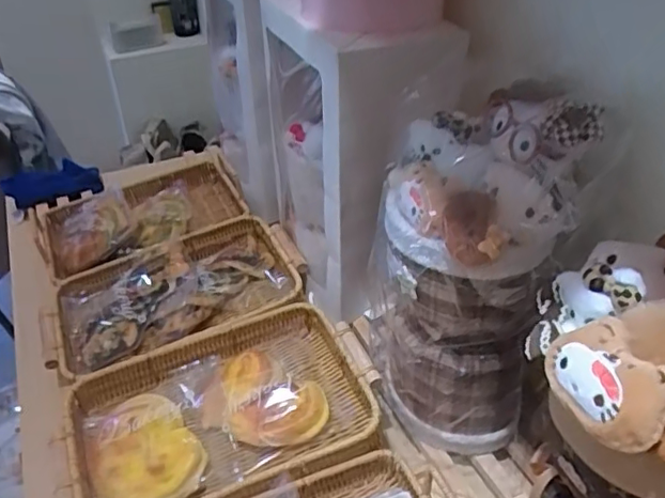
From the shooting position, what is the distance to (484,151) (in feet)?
1.770

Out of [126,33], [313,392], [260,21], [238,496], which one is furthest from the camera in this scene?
[126,33]

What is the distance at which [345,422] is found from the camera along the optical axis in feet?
2.051

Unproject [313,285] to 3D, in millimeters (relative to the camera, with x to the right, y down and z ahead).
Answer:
(-25, 49, 804)

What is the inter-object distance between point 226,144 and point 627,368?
0.784 meters

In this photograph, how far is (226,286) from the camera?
796mm

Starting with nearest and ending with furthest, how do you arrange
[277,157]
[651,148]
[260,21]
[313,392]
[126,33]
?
[651,148] → [313,392] → [260,21] → [277,157] → [126,33]

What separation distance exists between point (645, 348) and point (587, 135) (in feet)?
0.620

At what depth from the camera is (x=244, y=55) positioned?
2.833 ft

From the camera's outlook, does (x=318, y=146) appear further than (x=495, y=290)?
Yes

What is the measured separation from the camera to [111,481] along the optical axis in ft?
1.908

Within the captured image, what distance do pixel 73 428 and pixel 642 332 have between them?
0.528 meters

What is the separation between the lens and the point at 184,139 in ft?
5.414

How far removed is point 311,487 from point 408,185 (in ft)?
1.011

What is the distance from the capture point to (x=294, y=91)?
0.764 meters

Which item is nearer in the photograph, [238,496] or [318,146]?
[238,496]

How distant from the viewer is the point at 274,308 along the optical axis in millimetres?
729

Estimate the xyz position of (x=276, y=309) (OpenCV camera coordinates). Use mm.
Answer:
(-67, 72, 727)

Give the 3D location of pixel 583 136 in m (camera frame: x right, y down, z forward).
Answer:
(0.195, -0.088, 0.484)

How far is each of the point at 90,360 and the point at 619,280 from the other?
58.8 centimetres

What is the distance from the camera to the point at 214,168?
3.433 feet

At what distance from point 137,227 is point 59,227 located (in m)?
0.163

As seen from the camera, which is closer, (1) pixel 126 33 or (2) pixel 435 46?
(2) pixel 435 46
